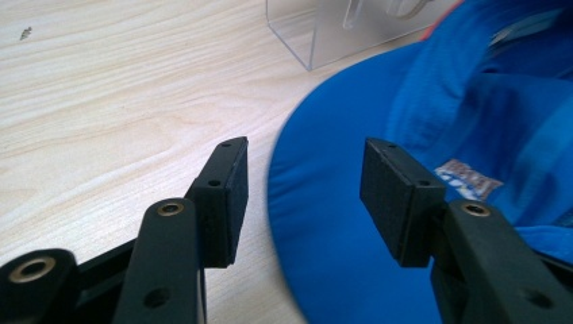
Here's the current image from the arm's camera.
Query: I'd like to know the distance between the spot at (442, 292) and the spot at (288, 258).
A. 10.1 inches B. 4.8 inches C. 6.9 inches D. 3.3 inches
Result: D
Query: How far back from the lens is the spot at (435, 154)?
A. 2.9 inches B. 4.4 inches C. 1.8 inches D. 6.9 inches
Result: D
Query: Is the separation between the spot at (73, 186) and the camera under 14 inches?
A. No B. Yes
Result: B
Query: Camera distance of the spot at (506, 236)?
A. 2.4 inches B. 3.4 inches
Result: A
Query: Distance between the spot at (435, 154) and the spot at (506, 236) please
A. 2.9 inches B. 4.9 inches
Result: B
Query: how much farther is the spot at (288, 258) compared to the spot at (442, 292)
A. 5.9 inches B. 2.9 inches
Result: B
